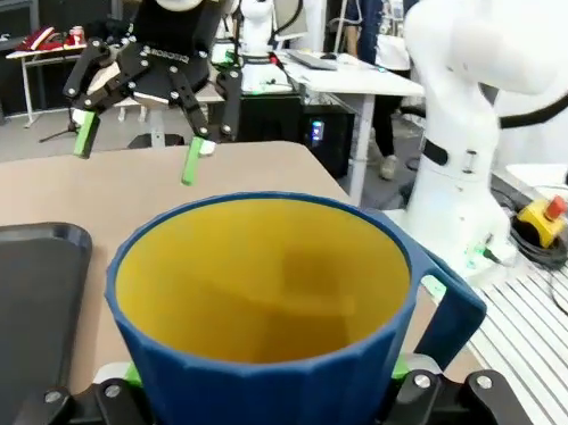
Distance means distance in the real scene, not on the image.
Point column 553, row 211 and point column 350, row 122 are 2.06 meters apart.
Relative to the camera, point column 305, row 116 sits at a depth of 2.54 meters.
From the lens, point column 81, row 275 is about 0.33 meters away.
